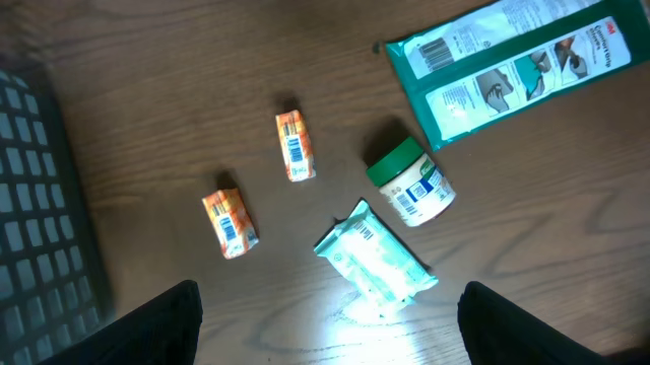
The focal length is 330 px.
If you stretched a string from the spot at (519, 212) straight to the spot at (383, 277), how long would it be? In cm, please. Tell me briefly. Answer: Straight-line distance, the spot at (519, 212) to the spot at (383, 277): 18.9 centimeters.
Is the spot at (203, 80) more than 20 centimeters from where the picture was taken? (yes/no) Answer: Yes.
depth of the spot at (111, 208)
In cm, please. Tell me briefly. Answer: The spot at (111, 208) is at a depth of 41.6 centimeters.
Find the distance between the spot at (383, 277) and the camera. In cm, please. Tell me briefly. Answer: The camera is separated from the spot at (383, 277) by 38.8 centimeters.
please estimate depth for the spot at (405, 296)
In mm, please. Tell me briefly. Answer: Measured from the camera, the spot at (405, 296) is 388 millimeters away.
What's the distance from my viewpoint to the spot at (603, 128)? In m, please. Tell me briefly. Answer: In this image, the depth of the spot at (603, 128) is roughly 0.403 meters.
